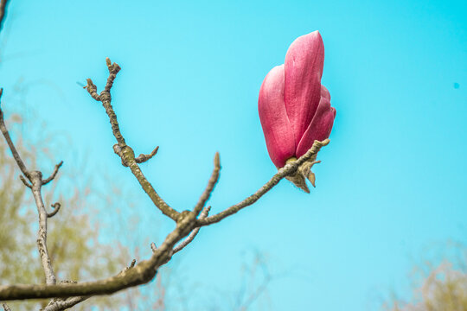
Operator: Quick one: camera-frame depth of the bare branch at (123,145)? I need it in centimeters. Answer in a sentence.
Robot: The distance between the lens and the bare branch at (123,145) is 47.0 centimetres.
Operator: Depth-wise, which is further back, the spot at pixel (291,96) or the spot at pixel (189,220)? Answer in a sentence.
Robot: From the camera's viewpoint, the farther of the spot at pixel (291,96) and the spot at pixel (189,220) is the spot at pixel (291,96).
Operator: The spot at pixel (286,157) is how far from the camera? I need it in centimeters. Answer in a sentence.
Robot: The depth of the spot at pixel (286,157) is 51.0 centimetres.
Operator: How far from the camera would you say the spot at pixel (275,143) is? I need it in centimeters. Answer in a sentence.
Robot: From the lens, the spot at pixel (275,143) is about 51.0 centimetres away.
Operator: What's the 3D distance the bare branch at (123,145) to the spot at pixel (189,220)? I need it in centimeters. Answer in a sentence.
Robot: Between the bare branch at (123,145) and the spot at pixel (189,220), the distance is 13.4 centimetres.
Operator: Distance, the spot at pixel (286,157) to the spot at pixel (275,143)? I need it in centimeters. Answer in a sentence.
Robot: Between the spot at pixel (286,157) and the spot at pixel (275,143), the distance is 1.3 centimetres.
